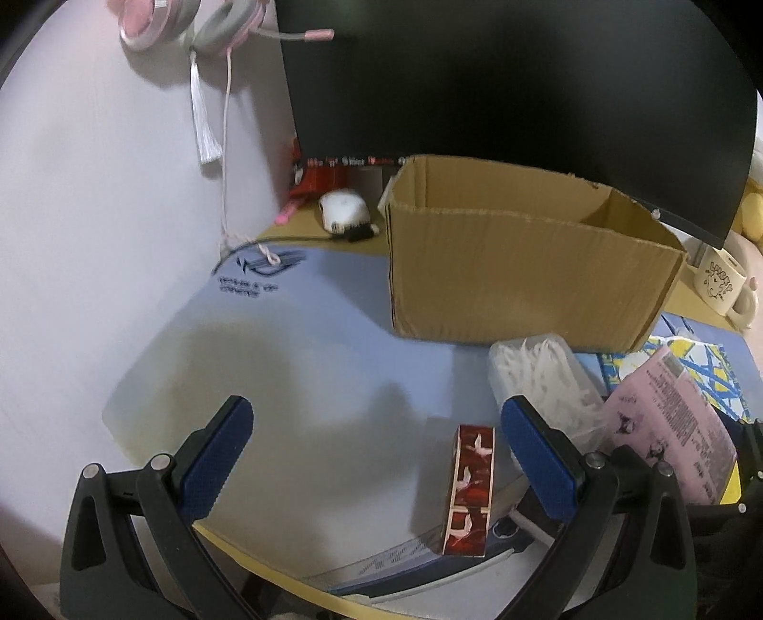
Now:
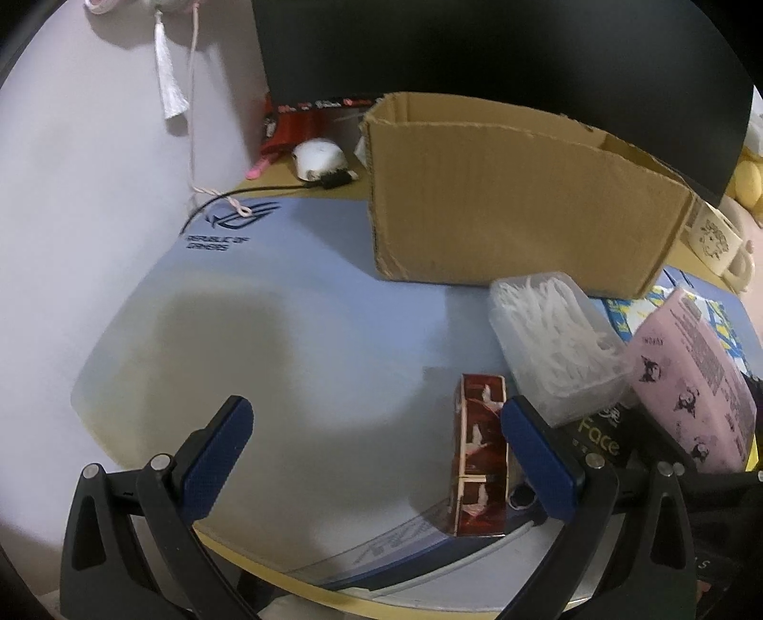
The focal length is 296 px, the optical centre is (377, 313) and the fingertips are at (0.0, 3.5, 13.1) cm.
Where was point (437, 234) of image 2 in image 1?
[445, 302]
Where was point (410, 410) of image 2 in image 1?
[412, 451]
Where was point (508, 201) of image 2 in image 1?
[508, 275]
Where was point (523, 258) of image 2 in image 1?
[523, 321]
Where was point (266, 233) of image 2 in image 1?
[294, 284]
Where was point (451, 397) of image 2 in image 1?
[449, 443]
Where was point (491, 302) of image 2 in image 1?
[490, 361]
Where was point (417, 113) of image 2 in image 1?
[434, 188]
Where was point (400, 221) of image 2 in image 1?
[414, 290]
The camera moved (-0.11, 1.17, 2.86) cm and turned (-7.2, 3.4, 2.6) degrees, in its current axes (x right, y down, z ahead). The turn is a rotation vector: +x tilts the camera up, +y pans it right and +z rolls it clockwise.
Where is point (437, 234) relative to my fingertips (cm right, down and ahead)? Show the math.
Match in image 1: (445, 302)
Lens distortion: too large to triangulate
Depth by eye ≈ 15.9 cm
Right of the camera ≈ 3.3 cm
Down from the camera ≈ -4.4 cm
From the fingertips = (right, down, depth) - fingertips = (3.3, -4.4, 15.9) - (0.0, 3.5, 13.1) = (3.3, -7.9, 2.8) cm
Would closing now pinch that exact spot? no
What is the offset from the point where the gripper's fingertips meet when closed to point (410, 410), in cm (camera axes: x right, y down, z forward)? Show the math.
Match in image 1: (412, 451)
Lens distortion: too large to triangulate
Depth by eye ≈ 14.1 cm
Right of the camera ≈ 1.6 cm
Down from the camera ≈ 4.8 cm
From the fingertips = (right, down, depth) - fingertips = (1.6, 4.8, 14.1) - (0.0, 3.5, 13.1) = (1.6, 1.3, 1.0) cm
Would closing now pinch that exact spot? maybe
